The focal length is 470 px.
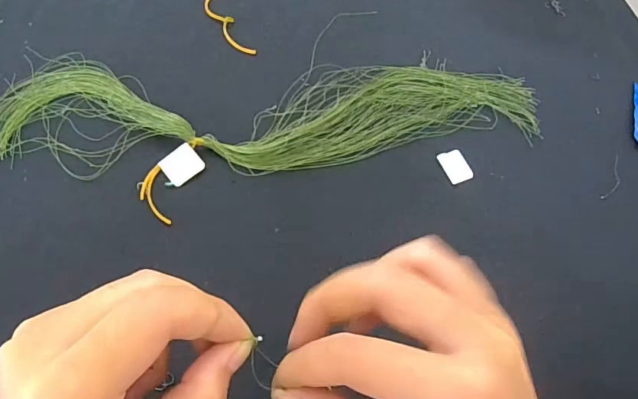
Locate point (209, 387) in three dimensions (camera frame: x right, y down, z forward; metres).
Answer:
(-0.033, 0.058, 0.133)

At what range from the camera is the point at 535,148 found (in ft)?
1.010

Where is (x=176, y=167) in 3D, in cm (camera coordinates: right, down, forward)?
(-7.6, -1.8, 24.4)

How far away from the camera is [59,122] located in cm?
24.5

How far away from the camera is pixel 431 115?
0.298 m

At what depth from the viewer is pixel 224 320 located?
0.139 metres

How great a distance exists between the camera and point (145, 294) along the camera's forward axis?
12.1 centimetres

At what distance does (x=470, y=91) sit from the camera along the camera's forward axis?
316mm

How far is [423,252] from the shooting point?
16.0cm

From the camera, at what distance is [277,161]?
0.845 ft

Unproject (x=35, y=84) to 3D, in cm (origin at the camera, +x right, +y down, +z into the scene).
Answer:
(-17.7, -8.0, 25.6)

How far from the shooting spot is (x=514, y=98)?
0.323 metres
